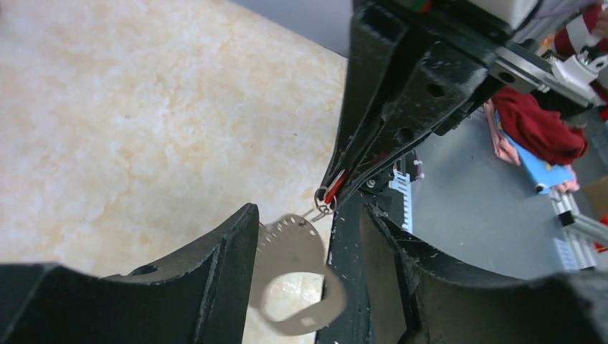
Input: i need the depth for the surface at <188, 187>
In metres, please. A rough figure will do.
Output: Around 0.38 m.
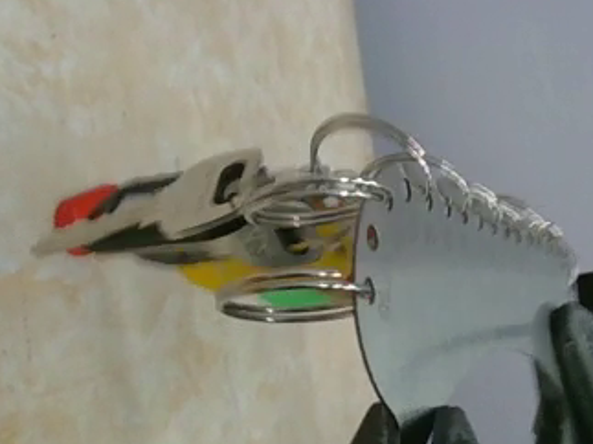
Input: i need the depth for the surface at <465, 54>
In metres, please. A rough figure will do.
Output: Around 0.77 m.
